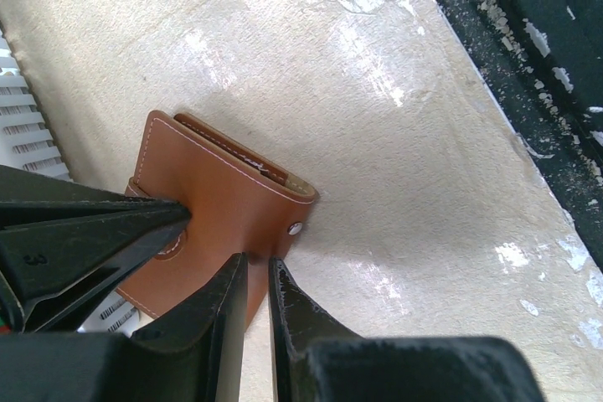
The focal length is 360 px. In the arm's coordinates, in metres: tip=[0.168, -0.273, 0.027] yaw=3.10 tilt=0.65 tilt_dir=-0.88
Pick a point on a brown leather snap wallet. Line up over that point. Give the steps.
Brown leather snap wallet: at (249, 201)
Going straight down, the gripper lands at: (276, 244)
Error right in the picture ≈ -0.006 m
Error up in the picture ≈ 0.025 m
Picture right, in the arm's axes = (cos(yaw), sin(yaw)) = (cos(3.10), sin(3.10)) = (-0.999, 0.042)
Picture up, in the arm's axes = (-sin(yaw), cos(yaw)) = (-0.042, -0.999)
Move = error right × picture right + error up × picture up = -0.006 × (-0.999, 0.042) + 0.025 × (-0.042, -0.999) = (0.005, -0.025) m
Goal = tip + move = (0.168, -0.273) + (0.005, -0.025) = (0.173, -0.298) m
Distance to move = √(0.005² + (-0.025)²) = 0.025 m
Already lined up (within 0.02 m)? 0.025 ≥ 0.02, so no
